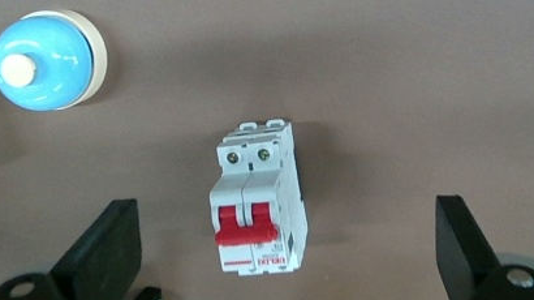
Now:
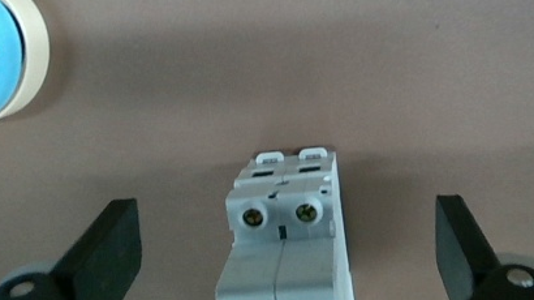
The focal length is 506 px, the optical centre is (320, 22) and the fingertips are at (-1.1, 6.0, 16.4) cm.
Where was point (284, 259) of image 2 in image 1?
[249, 179]
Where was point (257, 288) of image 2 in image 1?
[232, 193]
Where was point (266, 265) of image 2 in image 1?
[239, 182]
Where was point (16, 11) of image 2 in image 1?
[87, 35]
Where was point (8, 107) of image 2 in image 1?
[83, 96]
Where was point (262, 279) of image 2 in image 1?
[235, 188]
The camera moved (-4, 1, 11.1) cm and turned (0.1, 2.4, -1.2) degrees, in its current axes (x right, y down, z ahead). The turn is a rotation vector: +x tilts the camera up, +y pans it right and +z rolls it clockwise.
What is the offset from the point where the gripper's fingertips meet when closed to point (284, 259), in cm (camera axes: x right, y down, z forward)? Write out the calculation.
Same point in image 1: (249, 179)
Lens distortion: small
Without the rotation = (249, 179) rotated by (-0.1, -2.4, 1.2) degrees = (224, 179)
Shift in y = 179 - 259 = -80 px
Pixels from centre = 179 - 22 = 157 px
Depth = (focal length * move down - pixels from centre * move ahead) / shift = (506 * 1 - 157 * 11.1) / (-80) = (506 - 1742.7) / (-80) = -1236.7 / (-80) = 15.5 cm
Right of the camera = (x - centre x) * depth / focal length = (284 - 320) * 15.5 / 506 = -1.1 cm
Down from the camera = (y - centre y) * depth / focal length = (259 - 22) * 15.5 / 506 = 7.3 cm
Offset = (right, down, depth) - fingertips = (-1.1, 7.3, 15.5) - (-1.1, 6.0, 16.4) = (0.0, 1.3, -0.9) cm
Between the fingers? maybe
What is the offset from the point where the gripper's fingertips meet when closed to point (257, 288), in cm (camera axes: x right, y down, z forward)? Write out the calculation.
Same point in image 1: (232, 193)
Lens distortion: small
Without the rotation = (232, 193) rotated by (-0.1, -2.4, 1.2) degrees = (206, 193)
Shift in y = 193 - 288 = -95 px
Pixels from centre = 193 - 22 = 171 px
Depth = (focal length * move down - pixels from centre * move ahead) / shift = (506 * 1 - 171 * 11.1) / (-95) = (506 - 1898.1) / (-95) = -1392.1 / (-95) = 14.7 cm
Right of the camera = (x - centre x) * depth / focal length = (257 - 320) * 14.7 / 506 = -1.8 cm
Down from the camera = (y - centre y) * depth / focal length = (288 - 22) * 14.7 / 506 = 7.7 cm
Offset = (right, down, depth) - fingertips = (-1.8, 7.7, 14.7) - (-1.1, 6.0, 16.4) = (-0.7, 1.7, -1.7) cm
Between the fingers? maybe
